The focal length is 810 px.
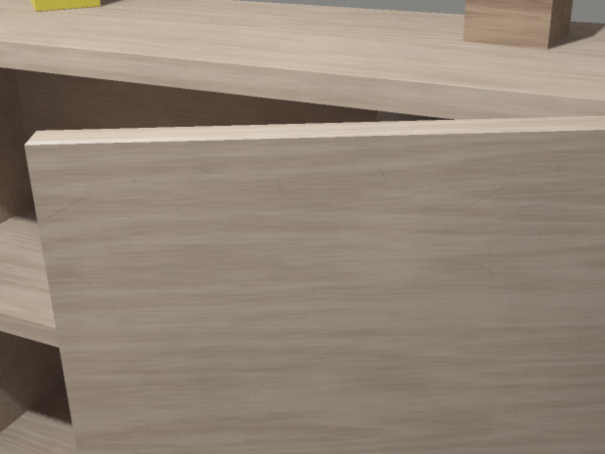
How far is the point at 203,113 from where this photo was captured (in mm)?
591

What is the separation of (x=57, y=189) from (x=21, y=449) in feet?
1.526

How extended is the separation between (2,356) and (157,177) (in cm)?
46.7

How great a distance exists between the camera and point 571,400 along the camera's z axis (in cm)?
34.1

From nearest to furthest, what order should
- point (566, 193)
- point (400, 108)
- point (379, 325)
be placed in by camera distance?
1. point (566, 193)
2. point (379, 325)
3. point (400, 108)

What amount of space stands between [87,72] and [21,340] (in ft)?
1.195

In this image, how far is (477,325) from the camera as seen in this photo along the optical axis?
0.324m

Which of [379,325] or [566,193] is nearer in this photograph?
[566,193]

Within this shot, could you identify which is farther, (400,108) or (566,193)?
(400,108)

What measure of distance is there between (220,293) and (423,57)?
0.523 feet

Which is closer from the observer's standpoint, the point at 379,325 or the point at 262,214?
the point at 262,214

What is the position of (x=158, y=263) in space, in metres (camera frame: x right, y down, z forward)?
(-0.055, 0.014, 0.308)

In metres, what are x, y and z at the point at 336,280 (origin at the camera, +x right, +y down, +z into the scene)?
(0.013, 0.021, 0.314)

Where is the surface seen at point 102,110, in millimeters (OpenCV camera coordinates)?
(-155, -90, 630)

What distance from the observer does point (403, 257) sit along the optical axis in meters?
0.310

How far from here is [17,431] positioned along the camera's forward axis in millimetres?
709

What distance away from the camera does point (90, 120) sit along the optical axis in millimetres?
640

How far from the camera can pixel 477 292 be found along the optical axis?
31.7cm

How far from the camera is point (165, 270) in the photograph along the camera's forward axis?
0.310 m

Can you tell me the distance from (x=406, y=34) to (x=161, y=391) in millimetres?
231

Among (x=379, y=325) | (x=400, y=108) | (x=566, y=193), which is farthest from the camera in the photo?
(x=400, y=108)

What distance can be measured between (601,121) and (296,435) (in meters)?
0.176

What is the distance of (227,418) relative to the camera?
1.115 ft
